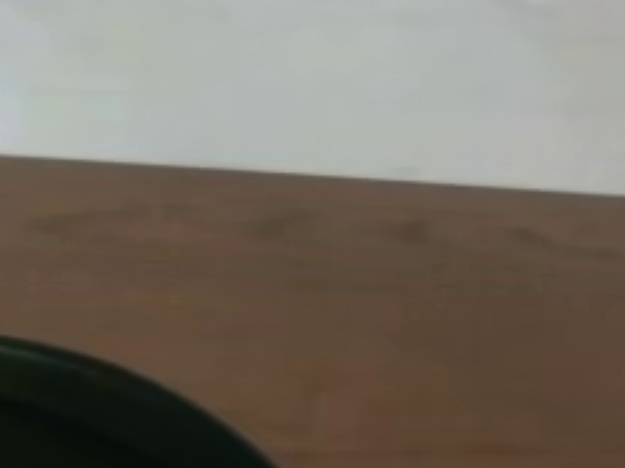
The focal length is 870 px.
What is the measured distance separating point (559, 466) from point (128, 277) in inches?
9.41

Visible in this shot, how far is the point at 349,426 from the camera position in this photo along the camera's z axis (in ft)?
1.26

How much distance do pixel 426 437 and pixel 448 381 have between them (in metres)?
0.05

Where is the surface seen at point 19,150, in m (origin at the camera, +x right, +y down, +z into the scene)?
(-0.208, -0.060, 0.593)

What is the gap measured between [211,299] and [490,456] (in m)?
0.17

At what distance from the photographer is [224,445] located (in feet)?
1.09

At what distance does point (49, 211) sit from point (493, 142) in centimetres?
30.9

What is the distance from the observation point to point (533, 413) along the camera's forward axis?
1.351 ft

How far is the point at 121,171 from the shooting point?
0.60 m

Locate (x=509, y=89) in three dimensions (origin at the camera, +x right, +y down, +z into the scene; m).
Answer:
(0.129, -0.097, 0.612)

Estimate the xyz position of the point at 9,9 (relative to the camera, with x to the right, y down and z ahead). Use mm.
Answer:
(-198, -147, 548)

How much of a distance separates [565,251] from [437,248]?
8.2 centimetres

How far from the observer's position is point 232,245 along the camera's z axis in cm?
52.1

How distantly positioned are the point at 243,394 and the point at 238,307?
0.07 meters

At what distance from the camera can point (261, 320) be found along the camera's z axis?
452mm

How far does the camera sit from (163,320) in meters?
0.44

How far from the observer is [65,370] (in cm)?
35.8

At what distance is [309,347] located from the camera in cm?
43.5
